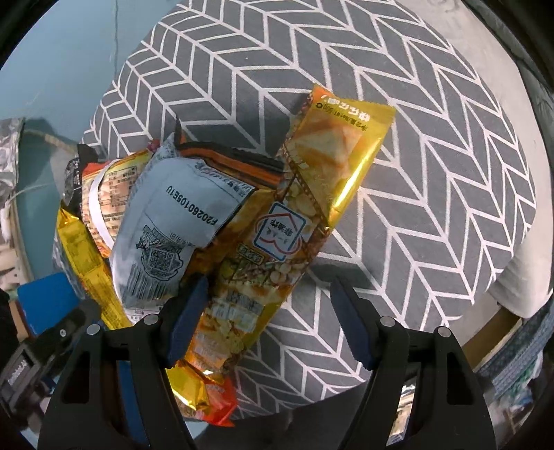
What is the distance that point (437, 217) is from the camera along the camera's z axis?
0.098m

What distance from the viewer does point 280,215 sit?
0.327ft

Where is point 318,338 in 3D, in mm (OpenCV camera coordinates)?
(35, 79, 131)

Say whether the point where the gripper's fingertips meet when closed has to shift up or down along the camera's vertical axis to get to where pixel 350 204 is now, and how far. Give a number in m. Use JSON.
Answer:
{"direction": "up", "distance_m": 0.048}

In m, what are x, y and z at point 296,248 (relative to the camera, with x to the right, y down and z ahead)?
(0.014, 0.012, 0.101)

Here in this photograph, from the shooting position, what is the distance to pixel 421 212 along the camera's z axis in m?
0.101

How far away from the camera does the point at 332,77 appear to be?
0.101 metres

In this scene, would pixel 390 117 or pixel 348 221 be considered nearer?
pixel 390 117

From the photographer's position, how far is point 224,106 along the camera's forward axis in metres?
0.121

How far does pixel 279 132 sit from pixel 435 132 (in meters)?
0.097

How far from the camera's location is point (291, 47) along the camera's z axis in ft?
0.334

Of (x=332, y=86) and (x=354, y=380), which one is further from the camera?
(x=354, y=380)

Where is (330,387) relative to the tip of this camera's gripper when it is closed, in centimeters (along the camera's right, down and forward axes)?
(5.2, 10.2, 0.7)

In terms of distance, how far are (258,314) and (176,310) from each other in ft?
0.153

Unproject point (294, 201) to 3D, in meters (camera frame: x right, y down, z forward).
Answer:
(0.012, -0.011, 0.098)

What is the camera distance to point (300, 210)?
98 mm

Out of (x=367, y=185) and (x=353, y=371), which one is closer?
(x=367, y=185)

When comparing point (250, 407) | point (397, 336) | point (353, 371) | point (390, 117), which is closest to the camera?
point (397, 336)

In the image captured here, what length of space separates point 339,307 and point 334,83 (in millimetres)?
125

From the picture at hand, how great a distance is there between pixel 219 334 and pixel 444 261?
0.490 feet

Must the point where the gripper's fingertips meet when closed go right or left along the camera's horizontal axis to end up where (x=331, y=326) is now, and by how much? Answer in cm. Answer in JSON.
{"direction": "right", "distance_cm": 4.2}

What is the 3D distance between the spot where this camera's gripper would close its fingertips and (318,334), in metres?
0.052

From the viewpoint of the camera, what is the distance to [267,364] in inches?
5.76

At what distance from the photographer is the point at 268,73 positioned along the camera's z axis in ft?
0.360

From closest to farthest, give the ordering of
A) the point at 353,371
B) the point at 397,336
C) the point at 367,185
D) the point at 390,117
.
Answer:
the point at 397,336
the point at 390,117
the point at 367,185
the point at 353,371

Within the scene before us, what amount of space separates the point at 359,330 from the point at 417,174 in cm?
9.0

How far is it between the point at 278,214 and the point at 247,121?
0.063 m
